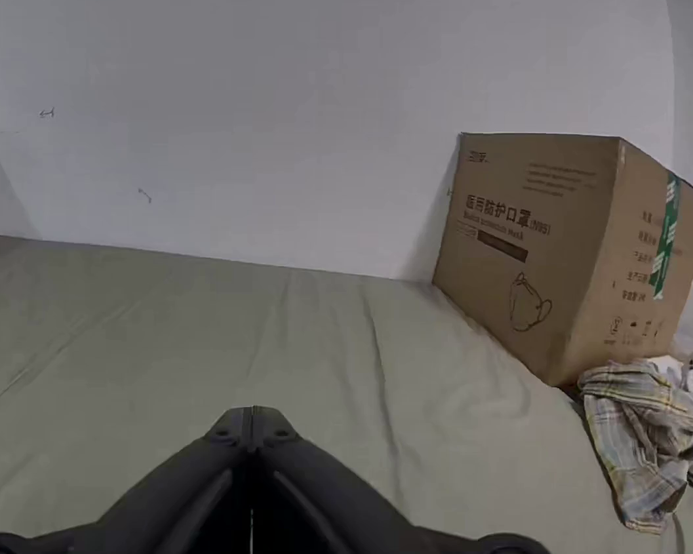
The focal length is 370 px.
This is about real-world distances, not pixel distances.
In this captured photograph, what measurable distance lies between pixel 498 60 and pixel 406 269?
30.09 inches

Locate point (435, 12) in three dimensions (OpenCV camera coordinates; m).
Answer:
(0.324, -0.793, 0.956)

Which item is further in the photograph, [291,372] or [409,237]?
[409,237]

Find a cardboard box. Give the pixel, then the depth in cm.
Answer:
(568, 243), 70.2 cm

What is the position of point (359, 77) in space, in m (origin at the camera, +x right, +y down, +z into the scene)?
(0.062, -0.565, 0.973)

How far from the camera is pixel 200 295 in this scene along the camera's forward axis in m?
0.746

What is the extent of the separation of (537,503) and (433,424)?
18.7cm

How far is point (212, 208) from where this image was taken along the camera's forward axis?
38.66 inches

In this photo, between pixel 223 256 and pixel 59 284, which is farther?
pixel 223 256

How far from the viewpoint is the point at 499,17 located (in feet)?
3.285

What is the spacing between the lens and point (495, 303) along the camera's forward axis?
91.2cm

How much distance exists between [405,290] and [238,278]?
0.480 metres

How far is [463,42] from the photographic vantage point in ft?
3.311

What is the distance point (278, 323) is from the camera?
0.705 metres

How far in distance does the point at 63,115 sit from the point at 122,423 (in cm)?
92.5

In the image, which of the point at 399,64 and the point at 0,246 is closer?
the point at 0,246

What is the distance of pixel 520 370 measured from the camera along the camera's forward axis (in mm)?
733

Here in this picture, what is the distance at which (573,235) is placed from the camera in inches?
27.08
